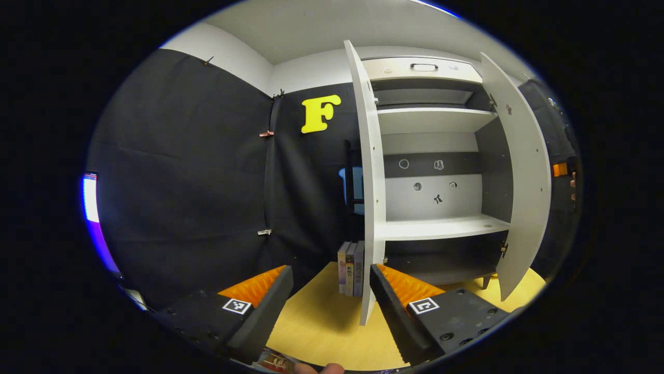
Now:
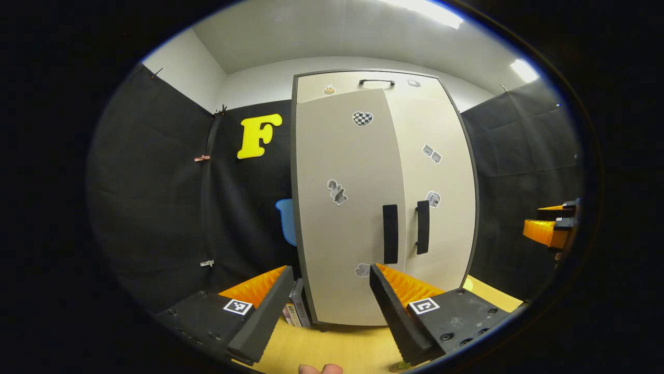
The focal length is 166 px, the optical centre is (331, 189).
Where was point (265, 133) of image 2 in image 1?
[326, 111]
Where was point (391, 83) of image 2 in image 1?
[435, 66]
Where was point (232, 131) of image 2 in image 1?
[294, 110]
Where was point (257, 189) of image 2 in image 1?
[321, 160]
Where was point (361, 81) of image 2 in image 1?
[411, 64]
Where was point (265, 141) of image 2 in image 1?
[327, 117]
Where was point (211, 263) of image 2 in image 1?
[269, 232]
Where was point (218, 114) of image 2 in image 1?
[276, 97]
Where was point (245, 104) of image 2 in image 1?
[302, 88]
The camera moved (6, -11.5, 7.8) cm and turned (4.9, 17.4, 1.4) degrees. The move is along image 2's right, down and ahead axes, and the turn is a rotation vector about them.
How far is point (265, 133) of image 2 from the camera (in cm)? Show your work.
In image 1: (326, 111)
Lens distortion: too large to triangulate
Estimated depth ≈ 94.9 cm
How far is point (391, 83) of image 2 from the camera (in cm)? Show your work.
In image 1: (435, 66)
Lens distortion: too large to triangulate
Estimated depth ≈ 43.4 cm
